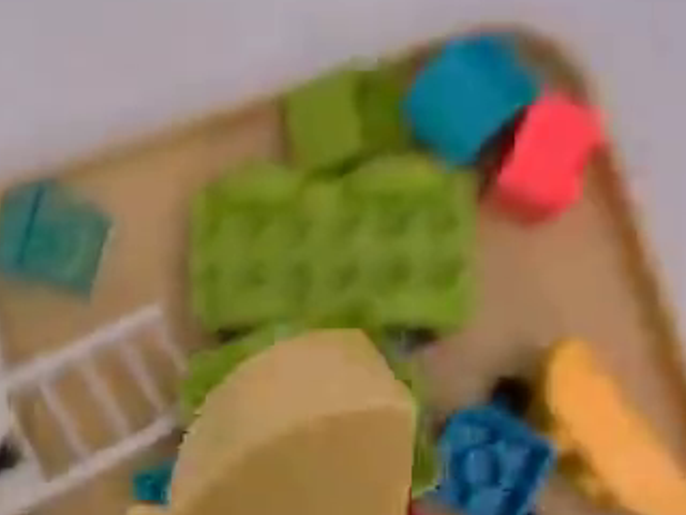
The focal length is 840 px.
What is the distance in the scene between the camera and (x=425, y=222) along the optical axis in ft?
0.948

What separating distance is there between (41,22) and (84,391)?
6.26 inches

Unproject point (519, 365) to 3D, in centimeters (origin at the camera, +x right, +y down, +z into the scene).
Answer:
(6.0, 3.8, 29.8)

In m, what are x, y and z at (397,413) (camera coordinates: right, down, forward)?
(0.004, 0.012, 0.064)

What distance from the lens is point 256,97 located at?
315 mm

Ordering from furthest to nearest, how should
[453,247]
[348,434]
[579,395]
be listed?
[453,247] > [579,395] > [348,434]

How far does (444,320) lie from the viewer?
280 millimetres

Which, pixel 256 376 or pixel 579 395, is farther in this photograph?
pixel 579 395

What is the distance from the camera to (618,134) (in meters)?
0.318

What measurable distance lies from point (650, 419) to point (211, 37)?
214 millimetres

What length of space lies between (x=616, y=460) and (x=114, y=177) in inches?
8.00

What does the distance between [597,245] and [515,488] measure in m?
0.092

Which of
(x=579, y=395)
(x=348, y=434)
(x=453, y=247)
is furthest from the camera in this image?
(x=453, y=247)

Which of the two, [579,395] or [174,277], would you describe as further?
[174,277]

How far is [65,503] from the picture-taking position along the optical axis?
0.972 ft

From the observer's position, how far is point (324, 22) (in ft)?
1.100

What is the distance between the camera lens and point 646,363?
29.5 cm

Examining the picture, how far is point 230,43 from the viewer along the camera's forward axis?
0.336 metres

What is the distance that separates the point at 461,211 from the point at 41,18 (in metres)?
0.192

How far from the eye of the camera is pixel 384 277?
0.282m

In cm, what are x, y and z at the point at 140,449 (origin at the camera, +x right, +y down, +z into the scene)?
(-6.8, 6.4, 27.2)

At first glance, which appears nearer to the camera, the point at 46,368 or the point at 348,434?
the point at 348,434

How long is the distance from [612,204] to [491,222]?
40 mm
